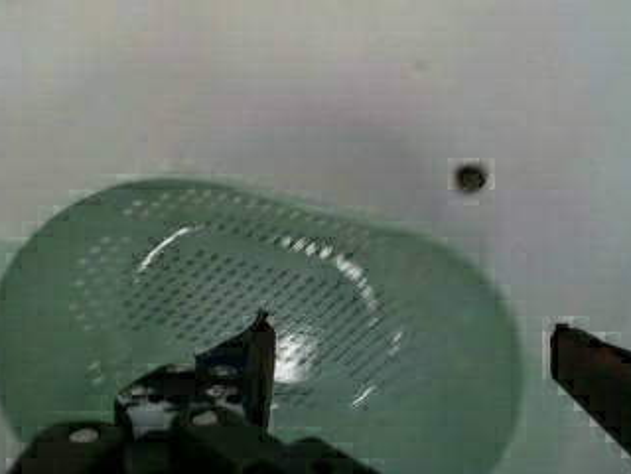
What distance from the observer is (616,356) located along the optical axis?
0.15 meters

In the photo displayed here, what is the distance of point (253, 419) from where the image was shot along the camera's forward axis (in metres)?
0.12

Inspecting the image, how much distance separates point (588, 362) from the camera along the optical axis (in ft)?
0.51

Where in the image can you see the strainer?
(190,297)

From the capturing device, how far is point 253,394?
0.388ft

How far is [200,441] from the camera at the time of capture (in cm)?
9.7

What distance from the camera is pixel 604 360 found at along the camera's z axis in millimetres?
149
